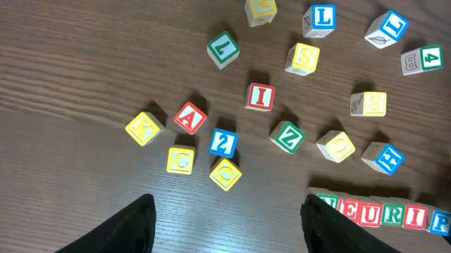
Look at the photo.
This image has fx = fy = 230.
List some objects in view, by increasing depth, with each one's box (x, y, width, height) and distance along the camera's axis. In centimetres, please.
1. yellow letter block: [125, 112, 39, 34]; 26.9 cm
2. green letter block: [207, 31, 33, 38]; 27.2 cm
3. red letter block: [174, 102, 33, 32]; 27.3 cm
4. yellow letter block: [167, 145, 28, 29]; 27.3 cm
5. red letter block: [245, 83, 31, 29]; 27.7 cm
6. yellow letter block: [210, 157, 32, 34]; 27.8 cm
7. blue letter block: [303, 4, 34, 34]; 27.8 cm
8. yellow letter block: [285, 43, 35, 33]; 27.9 cm
9. green letter block: [269, 121, 37, 33]; 28.1 cm
10. yellow letter block: [316, 131, 39, 32]; 28.5 cm
11. yellow letter block: [350, 92, 37, 25]; 28.6 cm
12. red letter block: [338, 198, 24, 25]; 28.9 cm
13. blue letter block: [376, 144, 28, 32]; 29.0 cm
14. red letter block: [358, 202, 25, 26]; 29.1 cm
15. green letter block: [382, 204, 23, 22]; 29.3 cm
16. red letter block: [402, 205, 26, 25]; 29.4 cm

